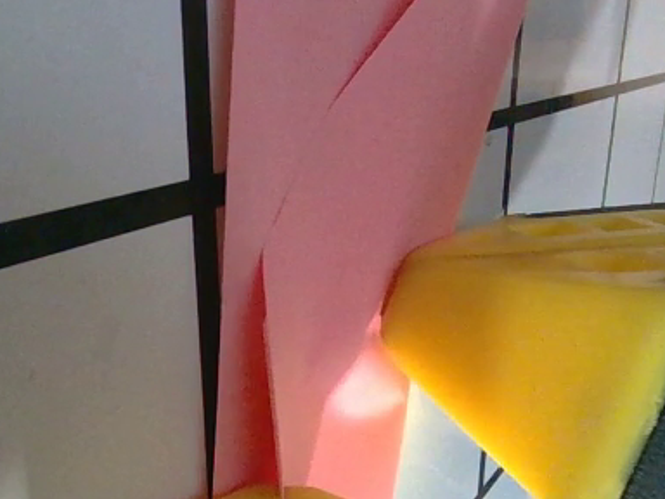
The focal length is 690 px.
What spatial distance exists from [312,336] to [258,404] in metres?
0.013

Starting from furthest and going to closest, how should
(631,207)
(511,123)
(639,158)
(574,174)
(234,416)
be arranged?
1. (639,158)
2. (574,174)
3. (511,123)
4. (631,207)
5. (234,416)

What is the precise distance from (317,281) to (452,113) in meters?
0.040

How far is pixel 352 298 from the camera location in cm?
10.3

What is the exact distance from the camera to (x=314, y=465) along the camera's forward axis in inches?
4.09

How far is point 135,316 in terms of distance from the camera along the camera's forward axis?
0.072 m

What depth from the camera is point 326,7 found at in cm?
9.0

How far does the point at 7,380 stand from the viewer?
6.0cm

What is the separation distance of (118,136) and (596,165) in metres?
0.197

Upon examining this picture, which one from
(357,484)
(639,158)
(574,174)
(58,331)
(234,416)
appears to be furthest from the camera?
(639,158)

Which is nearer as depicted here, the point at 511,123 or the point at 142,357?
the point at 142,357

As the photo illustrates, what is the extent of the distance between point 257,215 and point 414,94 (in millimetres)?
37

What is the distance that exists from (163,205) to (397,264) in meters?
0.047

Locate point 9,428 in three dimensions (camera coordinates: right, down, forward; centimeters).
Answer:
(-3.0, 1.7, 6.0)

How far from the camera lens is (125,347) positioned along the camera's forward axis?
0.233ft

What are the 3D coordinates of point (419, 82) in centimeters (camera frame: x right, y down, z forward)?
(1.3, -2.6, 10.8)

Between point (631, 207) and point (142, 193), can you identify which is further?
point (631, 207)

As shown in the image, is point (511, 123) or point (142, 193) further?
point (511, 123)

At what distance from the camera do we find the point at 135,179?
69mm

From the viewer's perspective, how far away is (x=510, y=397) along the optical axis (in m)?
0.093

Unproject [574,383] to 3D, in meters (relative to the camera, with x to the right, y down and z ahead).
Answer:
(0.030, 0.017, 0.088)

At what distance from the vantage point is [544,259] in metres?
0.101
